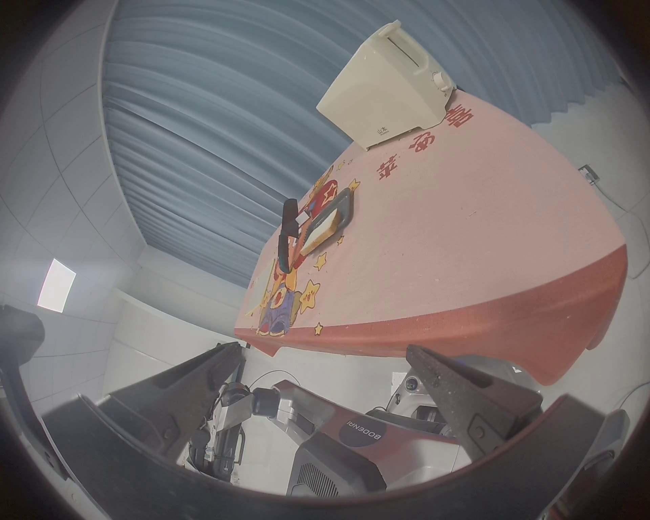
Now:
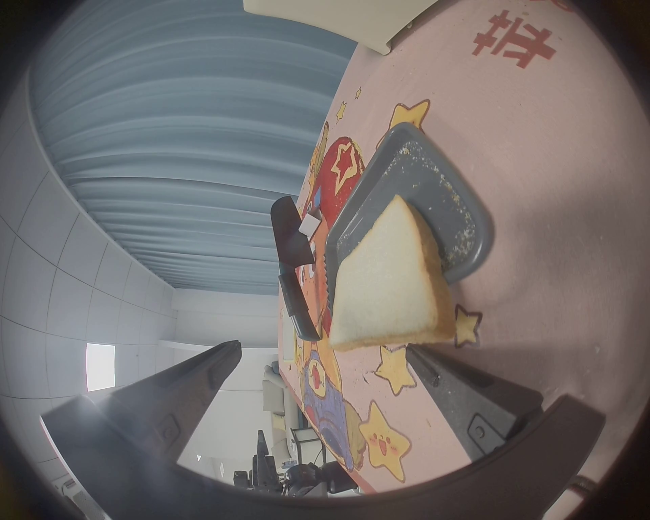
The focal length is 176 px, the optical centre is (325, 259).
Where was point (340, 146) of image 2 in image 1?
[332, 184]
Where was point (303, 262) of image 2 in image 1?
[293, 236]
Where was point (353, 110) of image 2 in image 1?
[343, 170]
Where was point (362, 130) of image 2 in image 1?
[342, 182]
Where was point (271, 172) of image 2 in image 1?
[281, 175]
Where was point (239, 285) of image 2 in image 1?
[209, 263]
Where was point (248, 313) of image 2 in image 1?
[206, 293]
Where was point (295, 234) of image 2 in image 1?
[293, 221]
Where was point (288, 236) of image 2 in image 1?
[289, 220]
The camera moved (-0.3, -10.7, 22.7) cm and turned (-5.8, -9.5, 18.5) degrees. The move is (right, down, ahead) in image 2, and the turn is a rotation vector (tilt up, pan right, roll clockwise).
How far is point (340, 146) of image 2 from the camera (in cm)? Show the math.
In image 1: (332, 184)
Lens distortion: too large to triangulate
Estimated depth ≈ 22.2 cm
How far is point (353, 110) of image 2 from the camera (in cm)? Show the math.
In image 1: (343, 170)
Lens distortion: too large to triangulate
Estimated depth ≈ 18.7 cm
